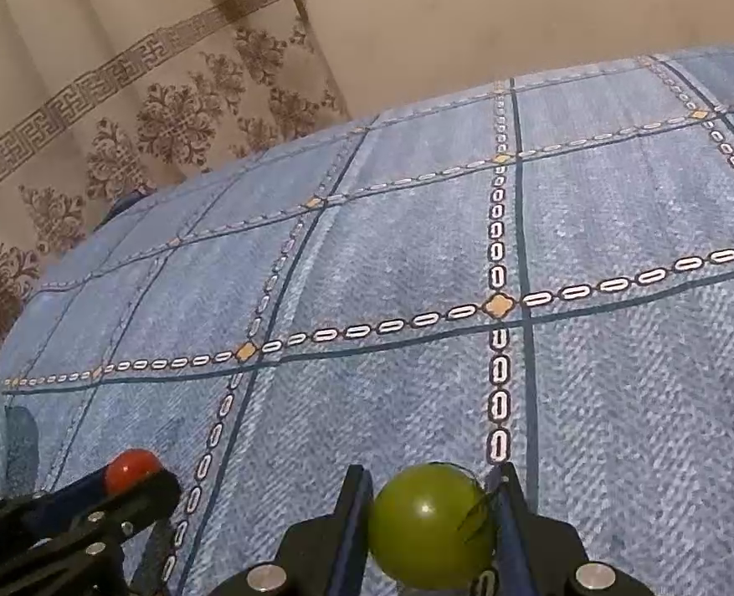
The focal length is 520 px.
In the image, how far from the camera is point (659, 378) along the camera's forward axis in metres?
0.147

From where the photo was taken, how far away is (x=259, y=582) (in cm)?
7.4

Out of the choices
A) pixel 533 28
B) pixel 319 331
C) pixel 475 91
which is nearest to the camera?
pixel 319 331

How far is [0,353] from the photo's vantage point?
41.8cm

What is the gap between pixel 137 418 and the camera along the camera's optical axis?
25.1 cm

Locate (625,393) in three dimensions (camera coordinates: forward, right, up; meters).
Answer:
(0.150, 0.084, -0.030)

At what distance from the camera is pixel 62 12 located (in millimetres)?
529

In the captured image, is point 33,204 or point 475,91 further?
point 33,204

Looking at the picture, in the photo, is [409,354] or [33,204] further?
[33,204]

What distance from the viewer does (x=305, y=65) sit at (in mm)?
1020

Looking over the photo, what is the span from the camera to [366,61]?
101.7 cm

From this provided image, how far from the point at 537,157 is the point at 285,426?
203 millimetres

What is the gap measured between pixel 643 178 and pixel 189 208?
36.4 cm

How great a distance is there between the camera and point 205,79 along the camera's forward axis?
2.571 feet

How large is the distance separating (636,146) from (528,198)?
74 millimetres

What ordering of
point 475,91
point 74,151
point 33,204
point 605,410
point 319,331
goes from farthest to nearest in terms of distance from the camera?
point 74,151, point 33,204, point 475,91, point 319,331, point 605,410

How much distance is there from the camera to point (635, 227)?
201mm

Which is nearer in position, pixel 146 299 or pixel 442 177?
pixel 442 177

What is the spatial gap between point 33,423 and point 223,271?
0.176 m

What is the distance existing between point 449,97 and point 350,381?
30.9 centimetres

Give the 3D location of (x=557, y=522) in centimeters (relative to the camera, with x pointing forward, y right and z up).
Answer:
(8.7, 3.6, -4.3)

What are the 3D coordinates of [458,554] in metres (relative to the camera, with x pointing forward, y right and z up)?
(0.097, 0.018, -0.053)

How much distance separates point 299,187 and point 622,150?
0.228 m
